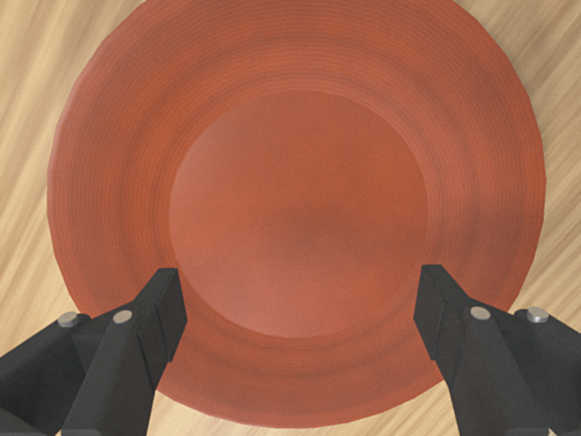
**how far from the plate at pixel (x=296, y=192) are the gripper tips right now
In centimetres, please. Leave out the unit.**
8.1

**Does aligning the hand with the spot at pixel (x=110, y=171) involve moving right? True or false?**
False.

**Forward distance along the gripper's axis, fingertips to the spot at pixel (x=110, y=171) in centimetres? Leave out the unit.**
6.8

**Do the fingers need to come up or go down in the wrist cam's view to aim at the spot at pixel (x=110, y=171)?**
up

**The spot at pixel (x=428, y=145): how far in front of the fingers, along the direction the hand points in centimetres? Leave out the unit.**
8.5

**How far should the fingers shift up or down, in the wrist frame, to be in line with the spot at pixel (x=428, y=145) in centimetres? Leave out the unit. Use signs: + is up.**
+3.1

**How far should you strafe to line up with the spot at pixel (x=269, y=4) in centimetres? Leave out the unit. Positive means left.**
+1.3

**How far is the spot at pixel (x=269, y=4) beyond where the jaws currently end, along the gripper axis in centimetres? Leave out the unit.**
8.0

